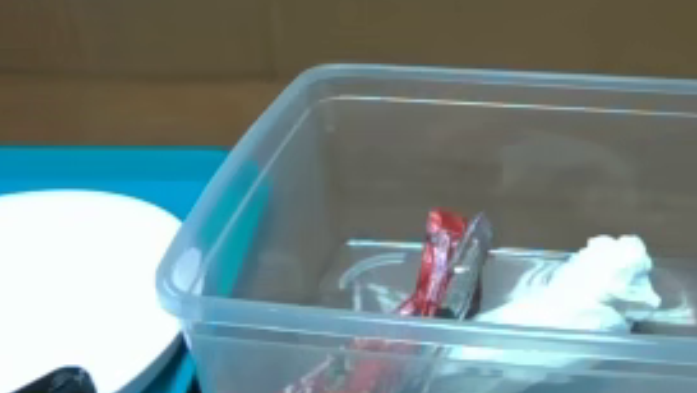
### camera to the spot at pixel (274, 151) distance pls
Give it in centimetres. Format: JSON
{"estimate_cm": 35.8}

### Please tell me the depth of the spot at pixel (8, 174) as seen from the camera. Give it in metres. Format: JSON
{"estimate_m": 0.538}

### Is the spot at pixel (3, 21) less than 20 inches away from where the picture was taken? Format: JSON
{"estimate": false}

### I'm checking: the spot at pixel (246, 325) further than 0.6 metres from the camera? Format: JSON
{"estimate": false}

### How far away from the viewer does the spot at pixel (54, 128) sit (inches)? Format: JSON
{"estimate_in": 23.9}

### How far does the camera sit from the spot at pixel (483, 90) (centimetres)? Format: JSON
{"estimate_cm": 39.9}

